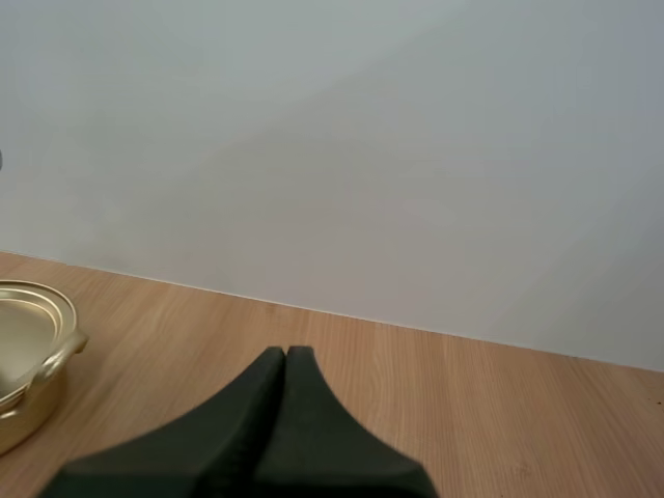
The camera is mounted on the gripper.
Q1. Of point [416, 232] and point [464, 471], which has the smaller depth?
A1. Point [464, 471]

Q2. depth of point [125, 264]
No need to be exact. Write numbers in words.
A2. Five hundred fourteen millimetres

Q3. Point [295, 33] and point [458, 288]: which one is nearer to the camera?
A3. Point [295, 33]

Q4. If I'm looking through this camera, how far away is point [620, 164]? No need to be exact. Write numbers in words.
A4. Three hundred seventy-eight millimetres

Q5. How far back from the lens is point [607, 248]? No need to be exact. Write numbers in words.
A5. Four hundred twenty-one millimetres

Q6. Now find how far point [464, 471] is from point [295, 33]. No need to be exact. Write numbers in words.
A6. Four hundred fourteen millimetres

